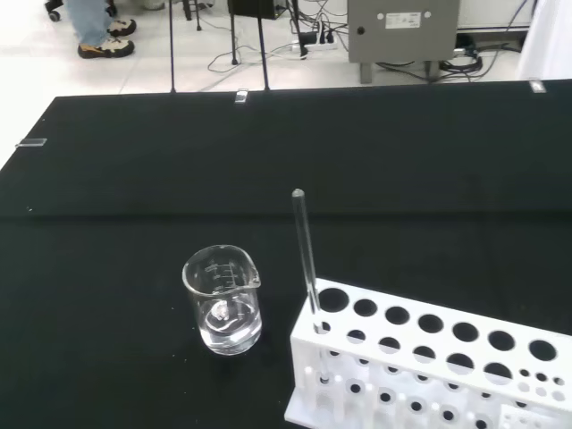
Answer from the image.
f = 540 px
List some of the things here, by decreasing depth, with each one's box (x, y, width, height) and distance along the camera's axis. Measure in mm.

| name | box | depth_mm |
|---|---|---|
| brown shoe | [107, 20, 30, 18] | 2938 |
| brown shoe | [78, 38, 57, 21] | 2752 |
| gray metal box | [348, 0, 112, 63] | 2241 |
| glass beaker | [182, 245, 80, 110] | 575 |
| white test tube rack | [285, 279, 287, 150] | 446 |
| glass stirring rod | [292, 189, 37, 195] | 363 |

